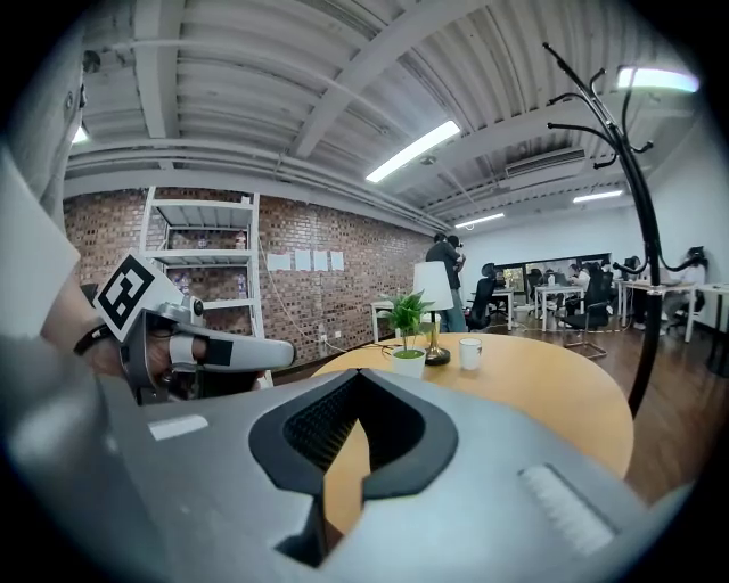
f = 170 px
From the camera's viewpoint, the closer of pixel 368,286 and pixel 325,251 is pixel 325,251.
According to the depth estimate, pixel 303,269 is 2.3 m from the camera.
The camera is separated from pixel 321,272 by 2.5 m.
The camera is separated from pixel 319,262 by 2.4 m.
